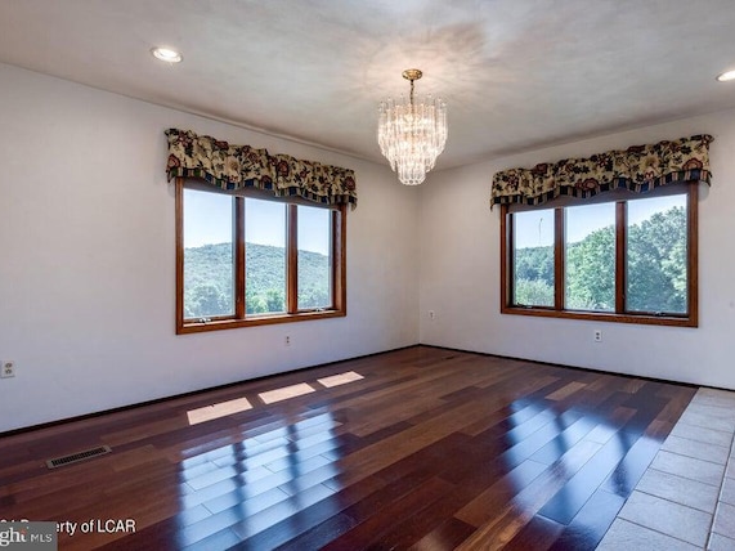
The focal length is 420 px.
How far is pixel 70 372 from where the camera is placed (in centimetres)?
326

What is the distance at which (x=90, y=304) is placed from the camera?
11.0 ft

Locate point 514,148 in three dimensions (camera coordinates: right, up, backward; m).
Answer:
(1.75, 1.51, -4.95)

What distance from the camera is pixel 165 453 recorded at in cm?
264

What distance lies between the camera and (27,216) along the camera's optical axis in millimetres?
3076

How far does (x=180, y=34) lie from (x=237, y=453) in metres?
2.60

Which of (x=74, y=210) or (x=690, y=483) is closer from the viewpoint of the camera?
(x=690, y=483)

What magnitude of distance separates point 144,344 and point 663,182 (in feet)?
16.4

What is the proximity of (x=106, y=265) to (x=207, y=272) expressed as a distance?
2.85ft

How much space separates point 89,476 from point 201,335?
1.69 m

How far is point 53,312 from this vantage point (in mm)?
3182

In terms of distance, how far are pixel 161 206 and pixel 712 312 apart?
201 inches

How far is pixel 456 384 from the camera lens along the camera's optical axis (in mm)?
4155

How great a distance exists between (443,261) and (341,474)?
158 inches

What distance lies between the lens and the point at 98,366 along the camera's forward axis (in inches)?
133

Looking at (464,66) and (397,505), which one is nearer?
(397,505)

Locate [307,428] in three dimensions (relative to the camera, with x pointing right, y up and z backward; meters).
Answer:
(-0.43, -1.10, -3.05)

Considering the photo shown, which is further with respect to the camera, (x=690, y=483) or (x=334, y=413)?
(x=334, y=413)

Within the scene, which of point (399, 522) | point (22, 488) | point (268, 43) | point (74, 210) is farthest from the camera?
point (74, 210)

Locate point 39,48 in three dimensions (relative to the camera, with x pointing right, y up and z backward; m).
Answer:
(-2.12, 1.47, -2.78)

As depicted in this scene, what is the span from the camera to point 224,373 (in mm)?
4126

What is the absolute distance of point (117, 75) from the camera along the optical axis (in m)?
3.15

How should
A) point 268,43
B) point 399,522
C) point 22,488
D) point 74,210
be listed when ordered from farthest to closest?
point 74,210 → point 268,43 → point 22,488 → point 399,522
